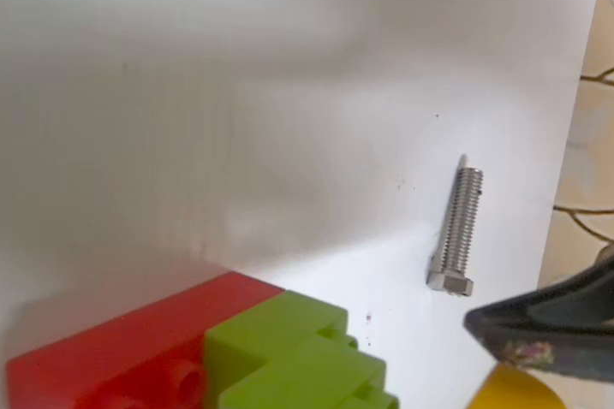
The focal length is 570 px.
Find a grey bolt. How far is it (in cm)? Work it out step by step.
Location: (445, 277)
Edge pixels: (449, 291), (461, 160)
Span in pixels = √((461 - 449)² + (291 - 160)²) = 132 px
Real span ≈ 6.6 cm
Distance from the camera = focal length × real span / span in pixels = 570 × 6.6 / 132 = 28.5 cm
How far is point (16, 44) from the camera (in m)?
0.094
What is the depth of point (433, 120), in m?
0.260
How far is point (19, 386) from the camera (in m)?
0.104
